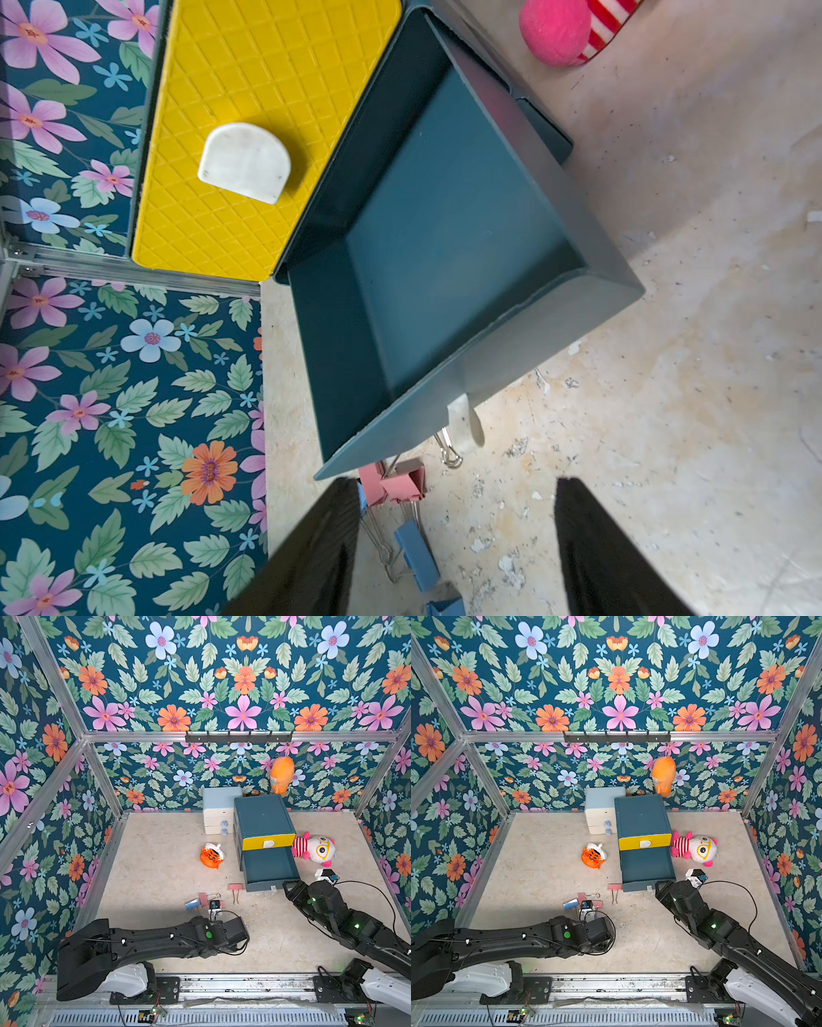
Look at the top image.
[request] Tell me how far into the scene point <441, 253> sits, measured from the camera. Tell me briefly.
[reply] 0.21 m, roughly.
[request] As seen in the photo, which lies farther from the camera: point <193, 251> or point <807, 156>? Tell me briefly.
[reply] Farther: point <193, 251>
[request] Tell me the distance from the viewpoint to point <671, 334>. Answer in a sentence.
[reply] It's roughly 0.18 m from the lens.
